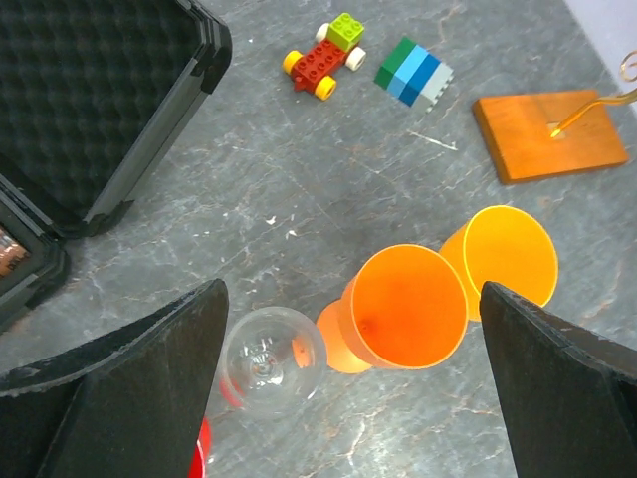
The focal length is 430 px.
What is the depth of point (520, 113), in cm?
57.2
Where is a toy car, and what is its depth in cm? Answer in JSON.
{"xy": [337, 50], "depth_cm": 51.1}
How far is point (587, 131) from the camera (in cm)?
59.8
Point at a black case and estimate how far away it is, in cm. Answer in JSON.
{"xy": [74, 80], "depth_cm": 33.6}
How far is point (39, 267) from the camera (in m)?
0.333
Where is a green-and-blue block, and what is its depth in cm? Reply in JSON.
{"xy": [417, 55], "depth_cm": 53.9}
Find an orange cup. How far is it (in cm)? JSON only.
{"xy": [393, 326], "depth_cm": 37.0}
